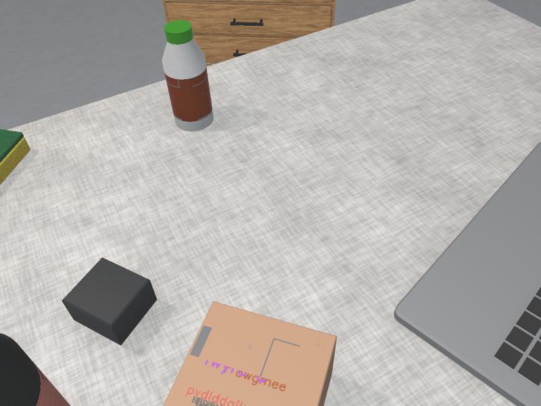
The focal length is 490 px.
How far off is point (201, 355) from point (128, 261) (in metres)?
0.170

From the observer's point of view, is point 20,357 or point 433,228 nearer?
point 20,357

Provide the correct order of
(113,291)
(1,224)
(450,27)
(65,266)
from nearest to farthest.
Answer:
1. (113,291)
2. (65,266)
3. (1,224)
4. (450,27)

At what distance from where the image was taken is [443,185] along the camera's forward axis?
0.533 meters

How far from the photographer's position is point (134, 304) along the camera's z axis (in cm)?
41.3

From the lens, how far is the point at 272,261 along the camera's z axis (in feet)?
1.545

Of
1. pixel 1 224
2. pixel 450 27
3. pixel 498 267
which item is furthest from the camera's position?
pixel 450 27

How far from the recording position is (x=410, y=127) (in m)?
0.602

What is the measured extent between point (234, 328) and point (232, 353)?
19 millimetres

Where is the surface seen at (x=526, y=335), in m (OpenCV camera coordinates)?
(0.205, 0.107, 0.396)

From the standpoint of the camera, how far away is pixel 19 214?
0.523m

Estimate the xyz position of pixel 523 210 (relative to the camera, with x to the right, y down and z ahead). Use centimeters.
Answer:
(25.0, 0.7, 48.9)

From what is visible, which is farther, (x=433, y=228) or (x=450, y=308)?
(x=433, y=228)

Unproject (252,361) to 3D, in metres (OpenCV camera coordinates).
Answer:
(-0.012, 0.108, 0.336)

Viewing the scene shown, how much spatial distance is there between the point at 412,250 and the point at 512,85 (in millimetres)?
327

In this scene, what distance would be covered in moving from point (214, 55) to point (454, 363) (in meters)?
1.626

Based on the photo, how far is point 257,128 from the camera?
2.000 ft

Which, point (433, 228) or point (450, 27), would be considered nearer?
point (433, 228)

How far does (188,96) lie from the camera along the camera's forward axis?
1.880ft

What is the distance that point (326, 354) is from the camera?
0.338 metres

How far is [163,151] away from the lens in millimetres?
586

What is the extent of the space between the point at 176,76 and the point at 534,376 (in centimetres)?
44.8

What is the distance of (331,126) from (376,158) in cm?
7.6
